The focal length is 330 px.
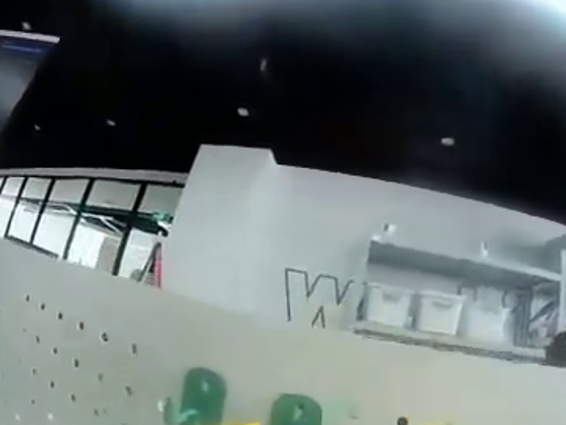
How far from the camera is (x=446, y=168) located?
8.263 ft

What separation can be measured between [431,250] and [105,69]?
9.785 feet

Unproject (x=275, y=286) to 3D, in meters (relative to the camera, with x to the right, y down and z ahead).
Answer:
(-0.067, 0.595, 2.653)

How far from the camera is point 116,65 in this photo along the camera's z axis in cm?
236.3

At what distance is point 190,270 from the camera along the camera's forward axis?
263.9 cm

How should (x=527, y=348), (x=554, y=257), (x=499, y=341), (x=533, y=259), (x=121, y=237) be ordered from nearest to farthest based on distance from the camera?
(x=499, y=341), (x=527, y=348), (x=554, y=257), (x=533, y=259), (x=121, y=237)

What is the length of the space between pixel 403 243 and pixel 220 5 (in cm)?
196.3

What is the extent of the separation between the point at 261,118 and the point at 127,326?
2.636 meters

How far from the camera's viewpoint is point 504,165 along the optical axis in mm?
2236

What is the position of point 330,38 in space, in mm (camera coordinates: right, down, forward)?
(248, -1092, 1846)

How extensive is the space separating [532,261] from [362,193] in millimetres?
1641

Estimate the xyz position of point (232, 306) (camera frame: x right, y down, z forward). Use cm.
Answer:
(-39.8, 71.2, 247.3)

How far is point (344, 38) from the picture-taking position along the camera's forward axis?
5.969 ft

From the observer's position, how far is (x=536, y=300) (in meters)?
2.130

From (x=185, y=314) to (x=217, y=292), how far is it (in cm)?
247.4

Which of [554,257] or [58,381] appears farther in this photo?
[554,257]

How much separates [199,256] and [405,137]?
188.3 cm

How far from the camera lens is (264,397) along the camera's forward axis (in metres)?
0.146

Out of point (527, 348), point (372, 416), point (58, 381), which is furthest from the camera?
point (527, 348)

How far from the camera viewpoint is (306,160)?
299.2 cm

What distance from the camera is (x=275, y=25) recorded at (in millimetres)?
1863

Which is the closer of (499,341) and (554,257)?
(499,341)
